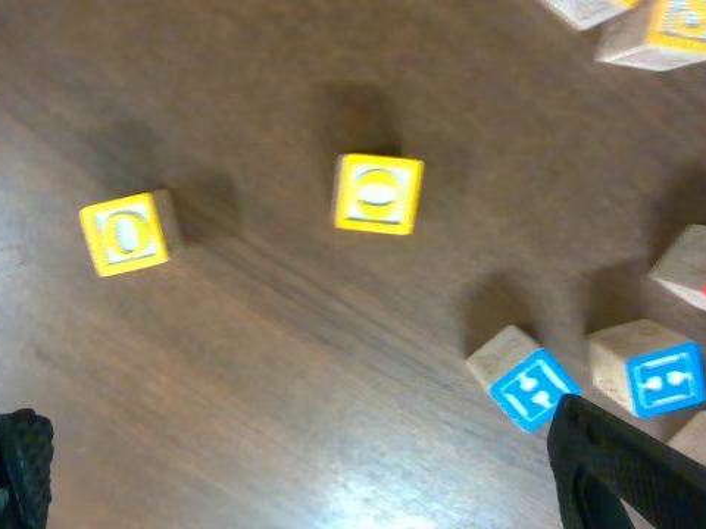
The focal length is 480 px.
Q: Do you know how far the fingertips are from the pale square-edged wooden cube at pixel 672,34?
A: 20.4 cm.
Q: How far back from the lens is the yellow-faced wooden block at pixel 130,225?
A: 19.8 cm.
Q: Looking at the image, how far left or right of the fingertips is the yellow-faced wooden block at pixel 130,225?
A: Left by 6.4 cm.
